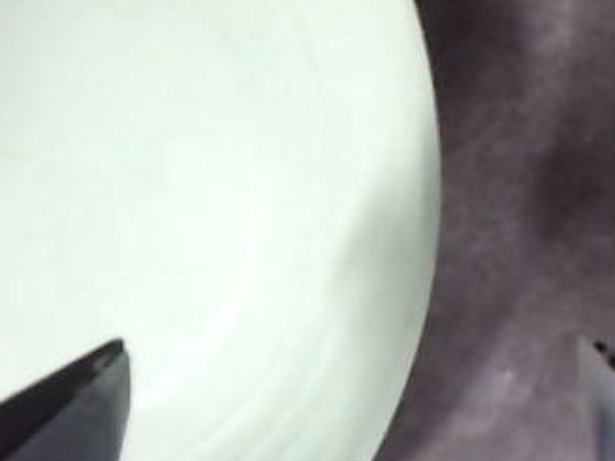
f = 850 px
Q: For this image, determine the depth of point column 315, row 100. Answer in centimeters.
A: It's roughly 16.5 centimeters from the lens.
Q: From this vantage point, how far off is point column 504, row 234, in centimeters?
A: Roughly 15.8 centimeters.
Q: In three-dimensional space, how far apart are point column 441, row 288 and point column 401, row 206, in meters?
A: Approximately 0.024 meters.
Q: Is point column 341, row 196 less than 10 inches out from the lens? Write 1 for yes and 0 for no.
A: 1
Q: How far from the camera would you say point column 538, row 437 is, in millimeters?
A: Roughly 157 millimeters.
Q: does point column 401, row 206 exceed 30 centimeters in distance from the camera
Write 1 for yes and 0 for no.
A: 0
